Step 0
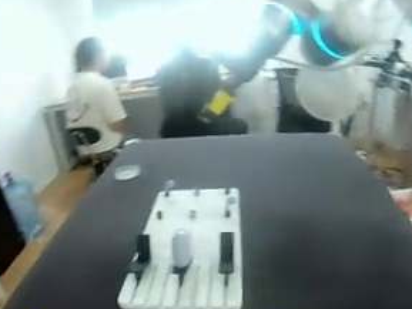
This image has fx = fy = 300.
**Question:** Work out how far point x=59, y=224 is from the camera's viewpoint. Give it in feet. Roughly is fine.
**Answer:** 6

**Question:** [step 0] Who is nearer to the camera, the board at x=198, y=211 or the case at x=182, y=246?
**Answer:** case

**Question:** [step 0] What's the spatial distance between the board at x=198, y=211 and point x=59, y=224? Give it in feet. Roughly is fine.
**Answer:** 6

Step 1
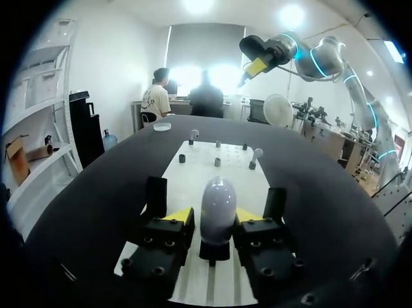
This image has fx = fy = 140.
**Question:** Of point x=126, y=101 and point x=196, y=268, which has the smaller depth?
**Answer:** point x=196, y=268

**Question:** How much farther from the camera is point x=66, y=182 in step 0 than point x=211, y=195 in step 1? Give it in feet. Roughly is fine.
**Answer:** 8

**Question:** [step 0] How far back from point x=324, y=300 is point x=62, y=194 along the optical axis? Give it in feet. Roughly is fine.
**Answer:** 6

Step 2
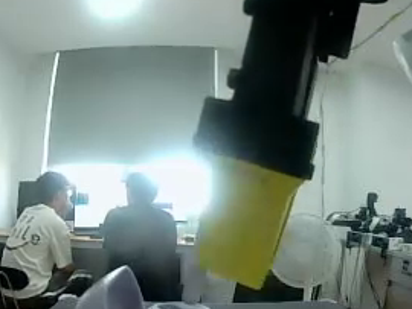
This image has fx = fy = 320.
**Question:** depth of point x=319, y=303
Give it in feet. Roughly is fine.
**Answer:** 2

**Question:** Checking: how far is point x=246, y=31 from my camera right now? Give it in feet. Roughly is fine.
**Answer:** 9

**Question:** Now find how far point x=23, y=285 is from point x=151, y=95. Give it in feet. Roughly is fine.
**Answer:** 7

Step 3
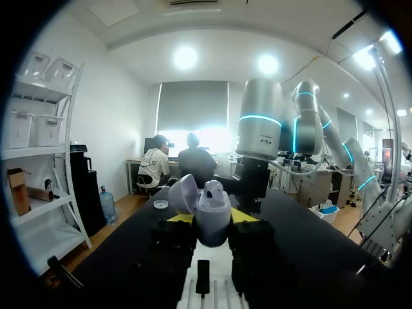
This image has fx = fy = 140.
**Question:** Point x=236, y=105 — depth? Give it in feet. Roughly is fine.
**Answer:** 9

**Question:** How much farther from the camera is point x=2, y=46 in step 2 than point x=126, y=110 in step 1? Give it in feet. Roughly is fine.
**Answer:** 2

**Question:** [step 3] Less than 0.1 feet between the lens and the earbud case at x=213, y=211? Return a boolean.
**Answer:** false

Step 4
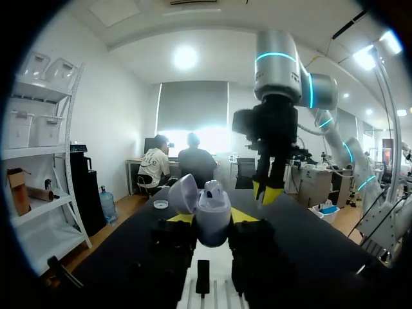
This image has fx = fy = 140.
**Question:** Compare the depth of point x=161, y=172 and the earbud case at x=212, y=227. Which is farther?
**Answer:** point x=161, y=172

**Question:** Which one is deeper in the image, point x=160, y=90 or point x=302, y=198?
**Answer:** point x=160, y=90

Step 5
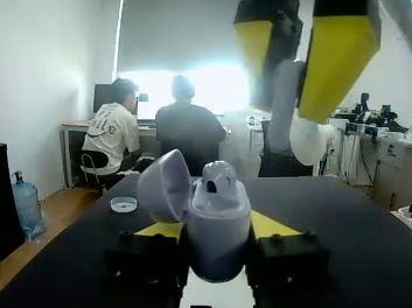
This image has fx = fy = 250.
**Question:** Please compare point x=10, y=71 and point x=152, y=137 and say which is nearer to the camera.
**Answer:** point x=10, y=71

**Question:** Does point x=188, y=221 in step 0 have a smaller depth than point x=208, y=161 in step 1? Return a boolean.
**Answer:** false

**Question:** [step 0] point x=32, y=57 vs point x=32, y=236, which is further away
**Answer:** point x=32, y=57

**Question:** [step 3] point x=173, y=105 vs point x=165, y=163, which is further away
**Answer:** point x=173, y=105

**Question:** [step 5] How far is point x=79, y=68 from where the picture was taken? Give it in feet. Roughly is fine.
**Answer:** 8

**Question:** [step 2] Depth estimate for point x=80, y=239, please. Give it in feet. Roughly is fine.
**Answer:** 7

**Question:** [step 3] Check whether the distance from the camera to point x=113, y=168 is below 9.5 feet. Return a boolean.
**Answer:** true

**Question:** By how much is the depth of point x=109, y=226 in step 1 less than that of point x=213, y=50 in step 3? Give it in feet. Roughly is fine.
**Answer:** 5

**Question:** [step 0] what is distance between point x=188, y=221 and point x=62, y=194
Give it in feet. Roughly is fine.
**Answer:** 7

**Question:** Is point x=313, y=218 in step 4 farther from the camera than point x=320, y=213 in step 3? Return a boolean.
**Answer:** false

